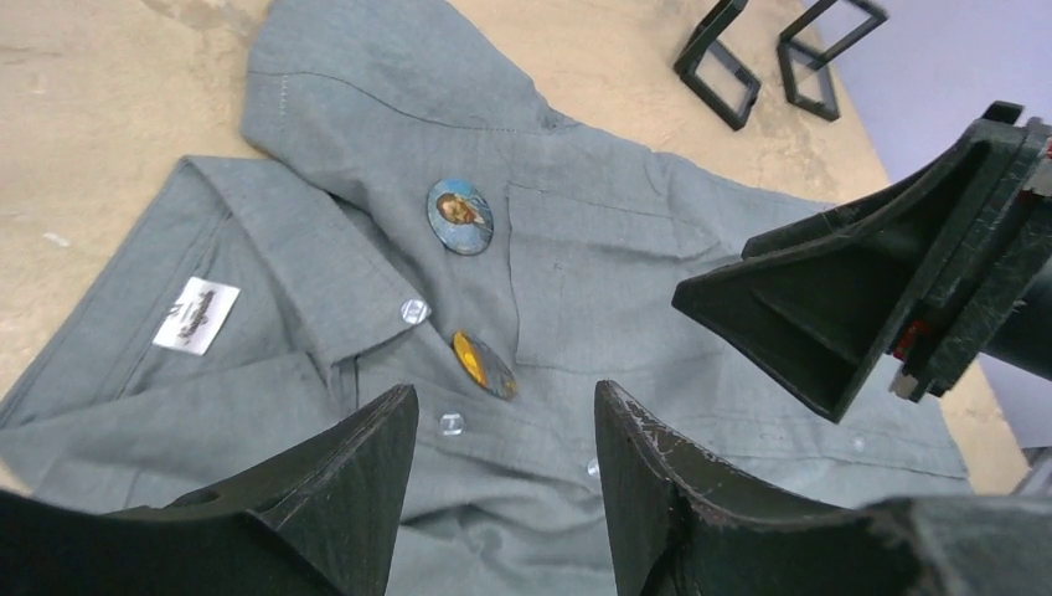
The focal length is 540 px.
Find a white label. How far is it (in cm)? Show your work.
Location: (191, 325)
Endpoints: (178, 349), (214, 283)
Size in pixels = √((214 - 178)² + (349 - 283)²) = 75 px
Physical size ≈ 3.0 cm
Distance = focal length × physical size / size in pixels = 540 × 3.0 / 75 = 21.6 cm
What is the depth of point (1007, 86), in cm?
48.7
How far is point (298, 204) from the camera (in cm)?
25.5
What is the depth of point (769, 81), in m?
0.509
